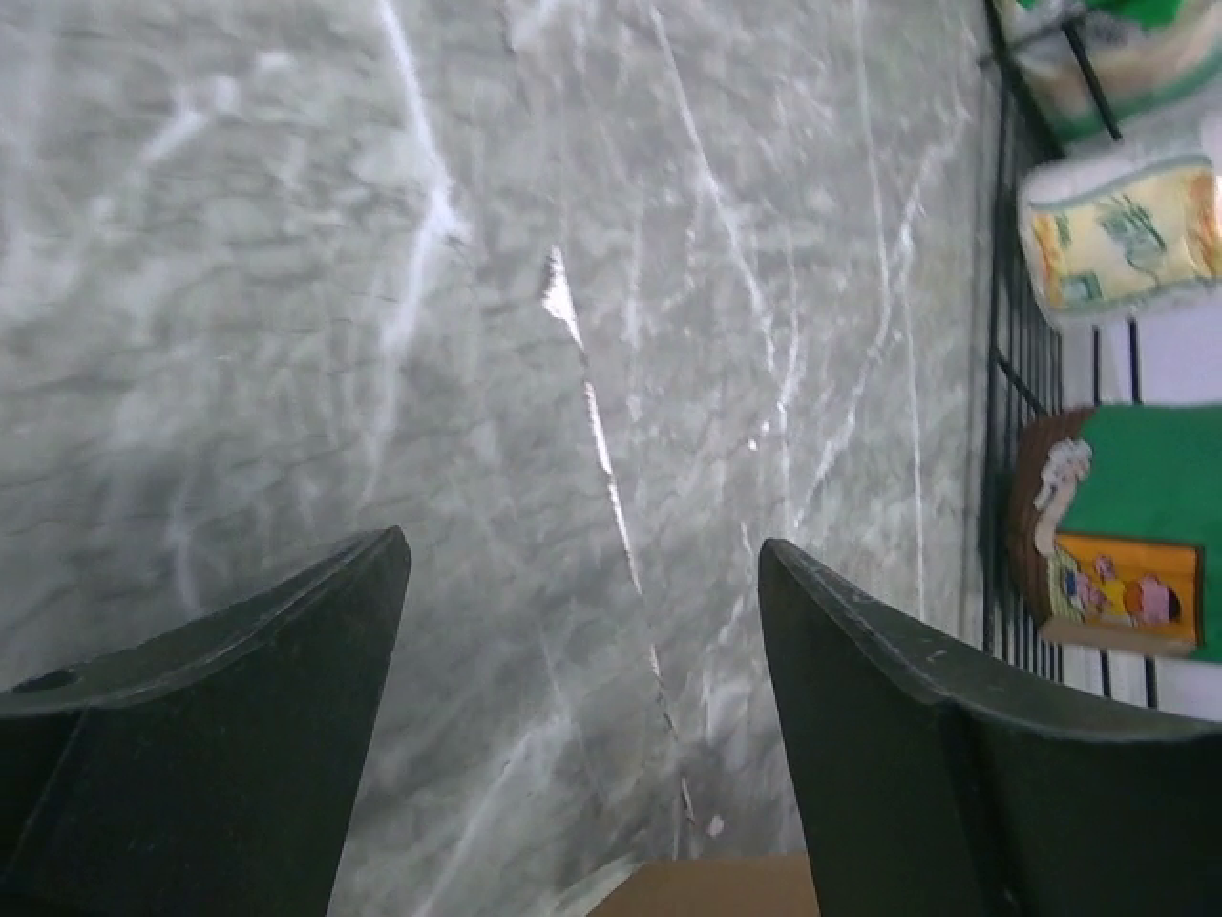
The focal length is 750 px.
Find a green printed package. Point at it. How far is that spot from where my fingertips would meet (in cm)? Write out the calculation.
Where the fingertips would meet: pixel (578, 552), depth ≈ 14.9 cm
Green printed package: pixel (1114, 539), depth ≈ 32.7 cm
Ahead = object depth - fingertip depth = 32.7 - 14.9 = 17.8 cm
Right of the fingertips ≈ 23.0 cm
Down from the fingertips ≈ 1.6 cm
Distance = √(ahead² + right² + down²) = √(17.8² + 23.0² + 1.6²) = 29.1 cm
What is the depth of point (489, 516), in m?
0.181
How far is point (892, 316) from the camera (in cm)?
34.2
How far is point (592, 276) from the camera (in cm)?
21.4
